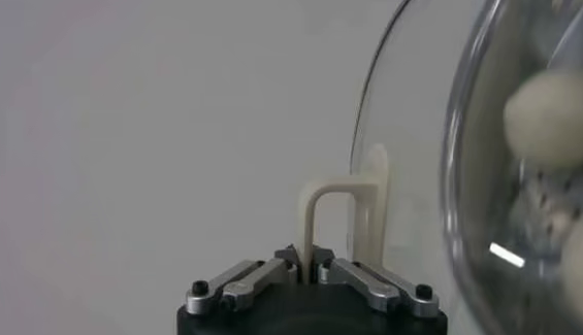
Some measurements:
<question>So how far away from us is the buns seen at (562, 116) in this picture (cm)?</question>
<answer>23.3 centimeters</answer>
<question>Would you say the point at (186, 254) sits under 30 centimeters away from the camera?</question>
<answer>No</answer>
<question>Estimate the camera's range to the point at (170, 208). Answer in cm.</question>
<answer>56.9 centimeters</answer>
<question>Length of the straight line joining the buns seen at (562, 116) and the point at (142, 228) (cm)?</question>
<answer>57.9 centimeters</answer>
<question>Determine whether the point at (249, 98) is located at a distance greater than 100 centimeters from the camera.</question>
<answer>No</answer>
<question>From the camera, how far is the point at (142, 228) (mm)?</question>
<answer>579 millimeters</answer>
